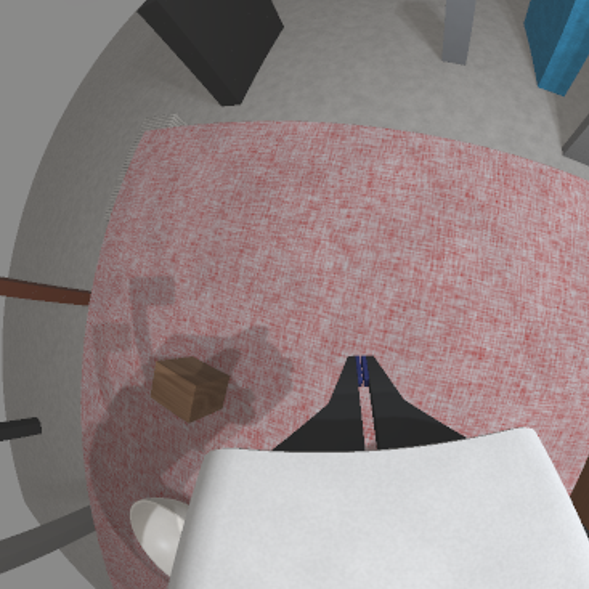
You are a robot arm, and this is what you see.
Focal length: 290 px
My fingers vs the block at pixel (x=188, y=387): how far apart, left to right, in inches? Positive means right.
-4.8

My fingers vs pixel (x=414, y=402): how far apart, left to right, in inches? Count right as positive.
2.1

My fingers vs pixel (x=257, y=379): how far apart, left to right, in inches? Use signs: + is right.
-3.0

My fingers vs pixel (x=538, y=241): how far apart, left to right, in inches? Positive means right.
6.5

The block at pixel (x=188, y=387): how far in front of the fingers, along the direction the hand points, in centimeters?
5.2

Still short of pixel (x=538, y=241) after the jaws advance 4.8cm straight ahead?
Yes

